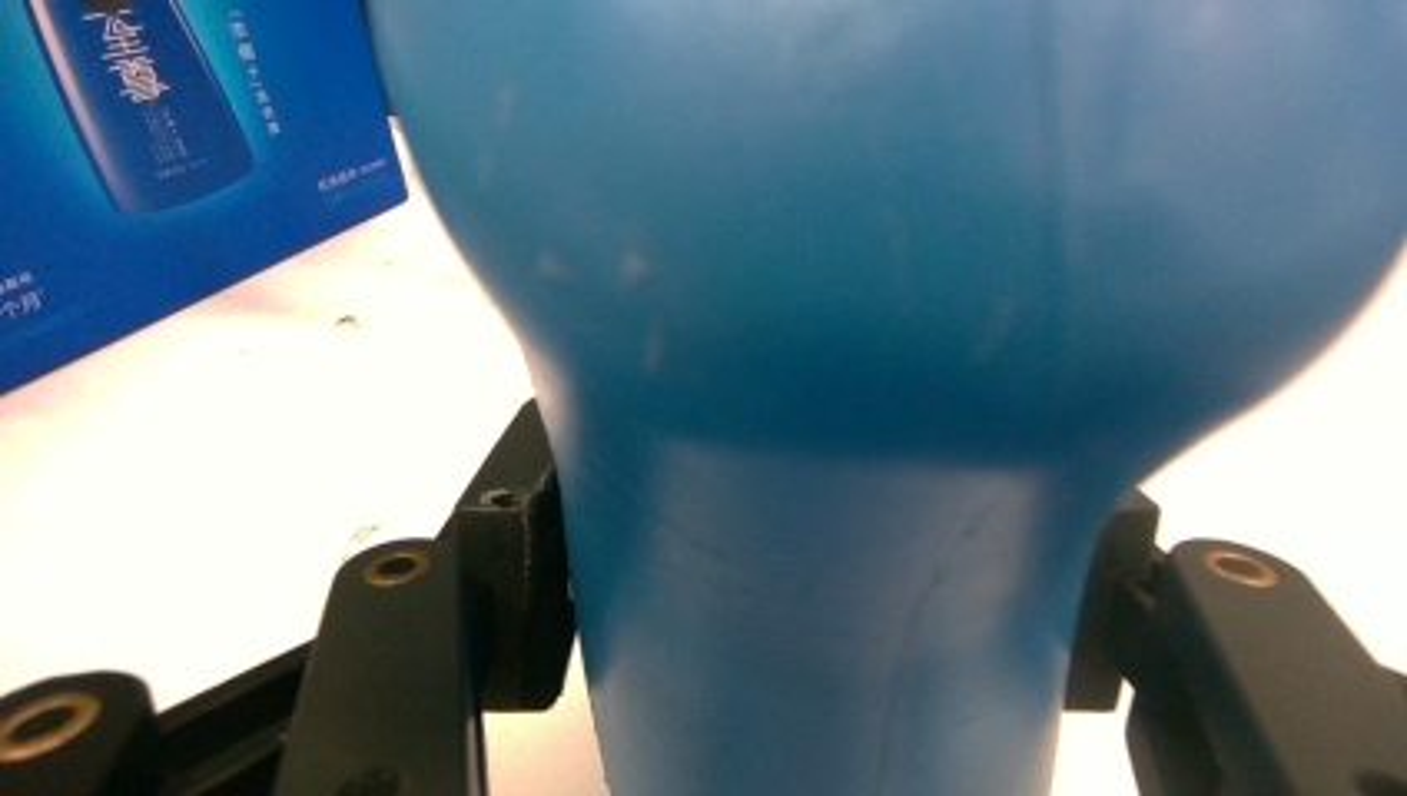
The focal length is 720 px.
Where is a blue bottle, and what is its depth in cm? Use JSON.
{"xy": [144, 97], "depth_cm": 30.4}
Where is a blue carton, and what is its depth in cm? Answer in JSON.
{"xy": [197, 150], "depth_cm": 32.7}
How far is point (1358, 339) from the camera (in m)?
0.270
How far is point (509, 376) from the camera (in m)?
0.279
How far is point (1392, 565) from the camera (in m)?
0.187
